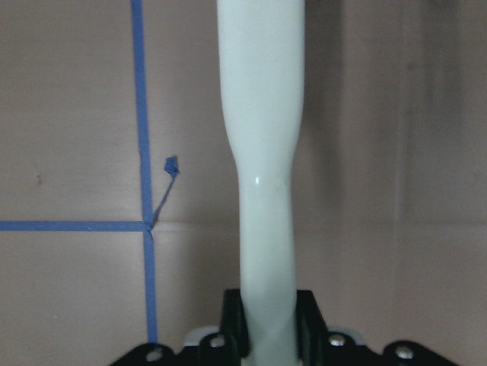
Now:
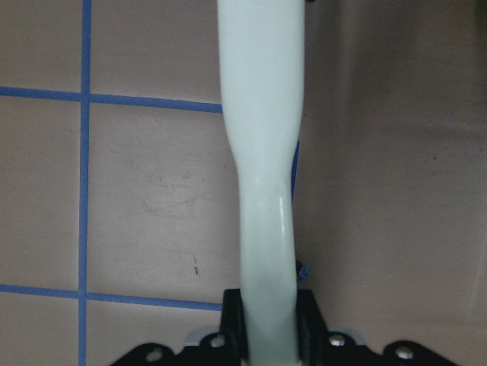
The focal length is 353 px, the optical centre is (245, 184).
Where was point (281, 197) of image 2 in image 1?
moved
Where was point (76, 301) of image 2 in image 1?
out of view
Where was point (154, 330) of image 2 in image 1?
[50, 260]
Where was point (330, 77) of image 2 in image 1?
out of view
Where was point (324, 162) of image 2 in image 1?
hidden
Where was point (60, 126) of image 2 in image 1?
out of view
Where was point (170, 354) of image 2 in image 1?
on the gripper
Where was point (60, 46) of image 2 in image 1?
out of view
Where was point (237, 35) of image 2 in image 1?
moved
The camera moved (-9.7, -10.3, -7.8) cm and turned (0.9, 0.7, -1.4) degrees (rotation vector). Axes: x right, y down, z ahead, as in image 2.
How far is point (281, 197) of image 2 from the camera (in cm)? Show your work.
In image 1: it moved, so can't triangulate
Depth ≈ 15.0 cm
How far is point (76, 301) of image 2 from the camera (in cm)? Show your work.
In image 1: out of view, so can't triangulate
Depth ≈ 43.7 cm
